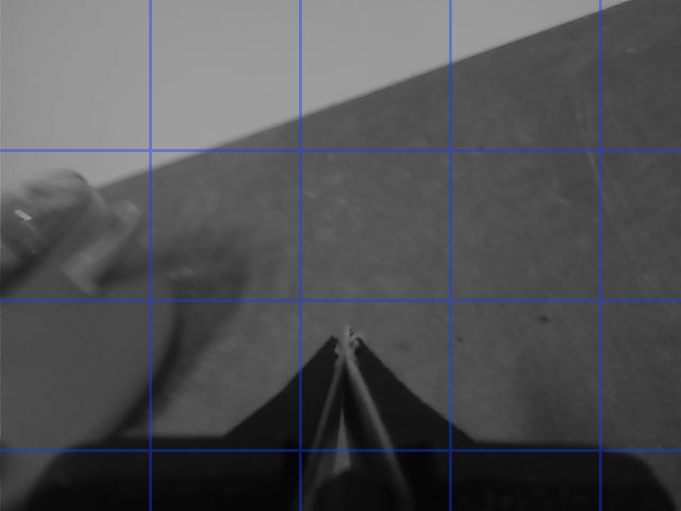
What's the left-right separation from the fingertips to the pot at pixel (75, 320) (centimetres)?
17.4 left

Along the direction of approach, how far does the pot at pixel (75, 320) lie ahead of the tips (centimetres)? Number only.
15.5

